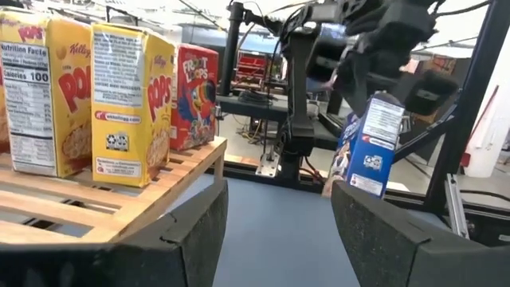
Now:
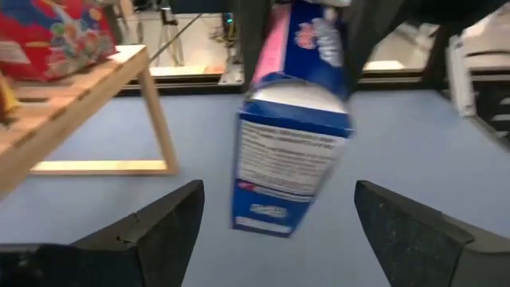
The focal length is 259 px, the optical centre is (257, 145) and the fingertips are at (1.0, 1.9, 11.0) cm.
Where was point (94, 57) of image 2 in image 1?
[202, 141]
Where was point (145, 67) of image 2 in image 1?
[223, 152]
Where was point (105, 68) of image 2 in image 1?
[207, 148]
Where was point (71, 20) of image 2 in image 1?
[201, 119]
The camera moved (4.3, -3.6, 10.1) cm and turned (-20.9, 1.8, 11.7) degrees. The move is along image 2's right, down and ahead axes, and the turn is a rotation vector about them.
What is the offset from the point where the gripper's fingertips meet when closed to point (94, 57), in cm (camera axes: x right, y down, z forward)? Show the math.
Same point in image 1: (202, 141)
Lens distortion: small
With the camera's turn undone = (202, 141) rotated by (20.9, -1.8, -11.7) degrees = (180, 55)
Parallax in x = 180 - 94 = 86 px
Pixels from centre = 180 - 257 = -77 px
Depth = (focal length * move right - pixels from centre * move ahead) / parallax = (259 * 4.3 - (-77) * 10.1) / 86 = (1113.7 - (-777.7)) / 86 = 1891.4 / 86 = 22.0 cm
Right of the camera: about -14.0 cm
Down from the camera: about -7.6 cm
Offset = (right, down, depth) - fingertips = (-14.0, -7.6, 22.0) - (1.0, 1.9, 11.0) = (-15.0, -9.5, 11.0) cm
If I closed now, would that point be between the fingertips? no
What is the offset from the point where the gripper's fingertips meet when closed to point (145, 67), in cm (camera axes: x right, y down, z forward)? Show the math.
Same point in image 1: (223, 152)
Lens distortion: small
With the camera's turn undone = (223, 152) rotated by (20.9, -1.8, -11.7) degrees = (205, 63)
Parallax in x = 205 - 145 = 60 px
Pixels from centre = 205 - 257 = -52 px
Depth = (focal length * move right - pixels from centre * move ahead) / parallax = (259 * 4.3 - (-52) * 10.1) / 60 = (1113.7 - (-525.2)) / 60 = 1638.9 / 60 = 27.3 cm
Right of the camera: about -11.9 cm
Down from the camera: about -8.4 cm
Offset = (right, down, depth) - fingertips = (-11.9, -8.4, 27.3) - (1.0, 1.9, 11.0) = (-12.9, -10.3, 16.3) cm
If I closed now, would that point be between the fingertips? no
